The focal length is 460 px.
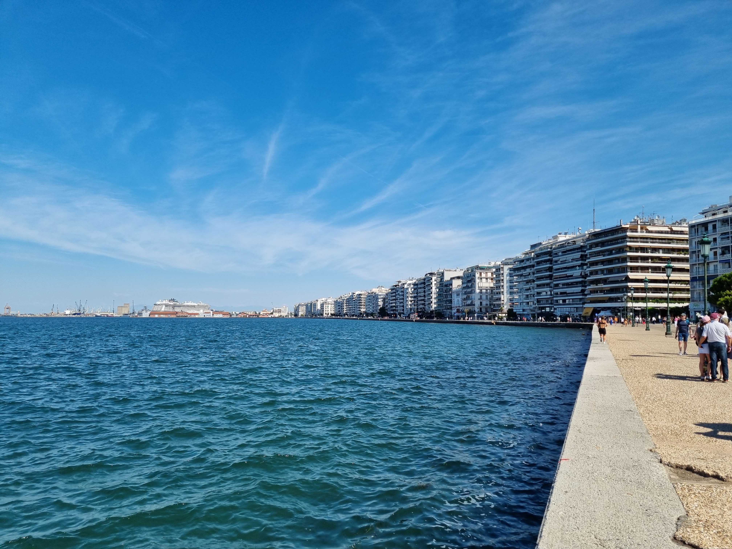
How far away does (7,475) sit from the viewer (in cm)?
911

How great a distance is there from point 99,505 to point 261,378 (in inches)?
571

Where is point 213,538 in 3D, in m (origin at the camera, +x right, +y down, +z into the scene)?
(-2.20, 3.81, 6.61)

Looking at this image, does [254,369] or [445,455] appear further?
[254,369]

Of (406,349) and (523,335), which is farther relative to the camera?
(523,335)

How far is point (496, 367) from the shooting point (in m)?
25.7

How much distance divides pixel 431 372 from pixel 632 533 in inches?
806

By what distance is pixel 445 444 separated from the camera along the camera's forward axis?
1080 centimetres

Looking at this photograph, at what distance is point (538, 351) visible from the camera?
37.3 metres

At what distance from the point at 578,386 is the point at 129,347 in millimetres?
41805

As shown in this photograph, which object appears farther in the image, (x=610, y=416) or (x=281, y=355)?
(x=281, y=355)

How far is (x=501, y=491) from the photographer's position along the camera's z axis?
26.0 ft

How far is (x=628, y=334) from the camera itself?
44.1m

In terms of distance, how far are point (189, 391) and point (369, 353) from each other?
65.8ft

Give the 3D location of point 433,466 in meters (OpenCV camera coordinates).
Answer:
(1.38, 3.91, 9.29)

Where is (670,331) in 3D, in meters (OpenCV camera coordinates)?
(31.99, 6.00, 48.03)

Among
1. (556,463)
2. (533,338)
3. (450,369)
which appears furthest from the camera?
(533,338)

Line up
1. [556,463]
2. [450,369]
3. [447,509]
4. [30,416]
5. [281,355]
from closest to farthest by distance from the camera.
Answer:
[447,509]
[556,463]
[30,416]
[450,369]
[281,355]

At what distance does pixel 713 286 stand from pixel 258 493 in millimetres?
70270

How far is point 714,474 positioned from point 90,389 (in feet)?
69.7

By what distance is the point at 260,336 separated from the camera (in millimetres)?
69812

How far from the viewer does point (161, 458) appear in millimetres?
10086

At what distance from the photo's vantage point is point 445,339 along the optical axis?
187 feet
